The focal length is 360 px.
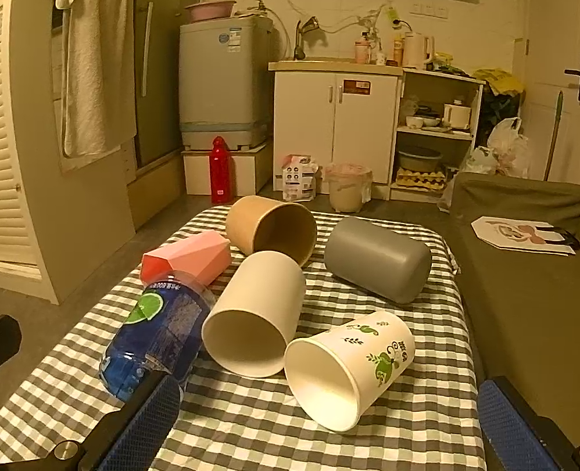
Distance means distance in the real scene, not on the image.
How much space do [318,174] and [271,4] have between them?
4.194 ft

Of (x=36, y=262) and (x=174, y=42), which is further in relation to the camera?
(x=174, y=42)

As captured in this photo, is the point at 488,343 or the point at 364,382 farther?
the point at 488,343

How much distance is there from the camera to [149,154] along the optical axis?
1.858 m

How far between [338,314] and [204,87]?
1.922 metres

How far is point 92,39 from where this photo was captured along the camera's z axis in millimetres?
1081

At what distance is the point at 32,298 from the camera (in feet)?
3.986

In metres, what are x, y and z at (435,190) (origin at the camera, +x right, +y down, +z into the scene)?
(0.863, -0.283, 2.025)

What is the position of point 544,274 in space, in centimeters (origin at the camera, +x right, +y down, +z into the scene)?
(66.8, 8.9, 77.1)

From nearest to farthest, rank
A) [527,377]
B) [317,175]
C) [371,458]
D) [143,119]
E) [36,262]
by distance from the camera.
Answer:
[371,458] → [527,377] → [36,262] → [143,119] → [317,175]

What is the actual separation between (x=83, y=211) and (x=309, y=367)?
140.3 cm

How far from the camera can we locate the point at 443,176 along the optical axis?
2045 millimetres

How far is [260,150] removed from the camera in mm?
2107

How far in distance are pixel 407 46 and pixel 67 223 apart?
200.2 centimetres

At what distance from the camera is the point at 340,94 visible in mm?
1910

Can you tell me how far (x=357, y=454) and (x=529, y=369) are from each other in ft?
1.606

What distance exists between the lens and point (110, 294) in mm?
384

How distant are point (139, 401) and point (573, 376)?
70.3 cm

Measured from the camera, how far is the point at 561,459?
5.0 cm

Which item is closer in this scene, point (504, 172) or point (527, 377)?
point (527, 377)

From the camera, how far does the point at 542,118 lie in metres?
1.538

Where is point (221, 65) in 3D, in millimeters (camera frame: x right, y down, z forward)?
(-407, -964, 1854)

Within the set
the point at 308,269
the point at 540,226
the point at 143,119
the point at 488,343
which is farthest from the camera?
the point at 143,119
